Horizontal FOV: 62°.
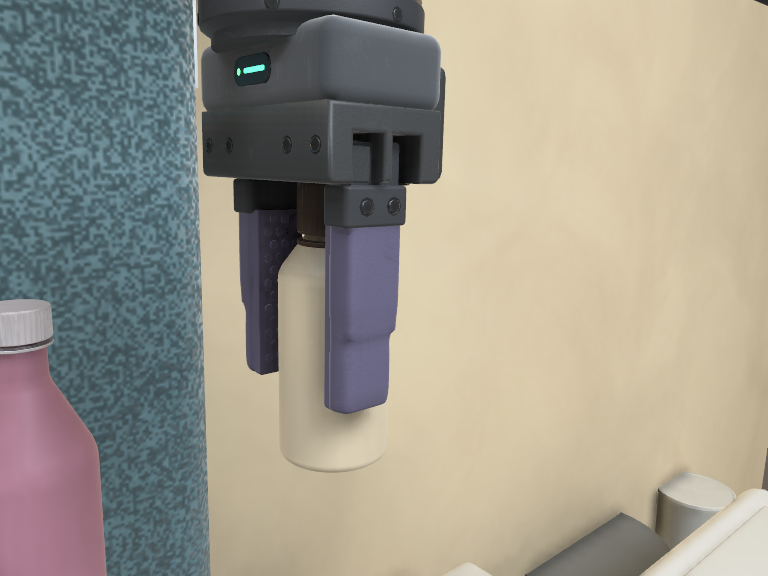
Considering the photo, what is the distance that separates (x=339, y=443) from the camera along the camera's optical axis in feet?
0.644

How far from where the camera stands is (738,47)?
1.508m

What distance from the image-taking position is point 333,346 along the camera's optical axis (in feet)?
0.586

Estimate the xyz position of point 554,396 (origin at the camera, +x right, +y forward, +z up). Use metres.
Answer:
(0.322, 1.213, -0.205)

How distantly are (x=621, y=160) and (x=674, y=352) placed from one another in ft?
1.805

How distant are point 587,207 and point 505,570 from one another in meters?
0.692

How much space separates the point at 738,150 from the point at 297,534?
55.80 inches

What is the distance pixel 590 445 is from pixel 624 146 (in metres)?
0.610

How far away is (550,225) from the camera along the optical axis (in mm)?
1118

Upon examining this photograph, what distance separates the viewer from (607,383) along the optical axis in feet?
4.399

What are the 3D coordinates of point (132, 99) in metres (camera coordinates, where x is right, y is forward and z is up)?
(-0.177, 0.452, 0.133)

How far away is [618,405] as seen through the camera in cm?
138.8

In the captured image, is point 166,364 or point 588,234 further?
point 588,234

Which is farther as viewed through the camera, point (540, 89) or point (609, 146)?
point (609, 146)

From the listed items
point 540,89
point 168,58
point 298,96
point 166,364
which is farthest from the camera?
point 540,89

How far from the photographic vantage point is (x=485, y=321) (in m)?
1.040

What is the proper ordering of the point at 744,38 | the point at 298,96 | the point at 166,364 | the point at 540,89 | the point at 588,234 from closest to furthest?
1. the point at 298,96
2. the point at 166,364
3. the point at 540,89
4. the point at 588,234
5. the point at 744,38

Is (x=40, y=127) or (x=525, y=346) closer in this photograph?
(x=40, y=127)

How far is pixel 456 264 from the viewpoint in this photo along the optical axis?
0.973 m

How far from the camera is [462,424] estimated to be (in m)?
1.042

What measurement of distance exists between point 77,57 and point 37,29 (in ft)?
0.089

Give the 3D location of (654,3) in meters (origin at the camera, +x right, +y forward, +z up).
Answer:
(0.520, 1.232, 0.546)

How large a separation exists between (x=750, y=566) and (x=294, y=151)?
41.28 inches
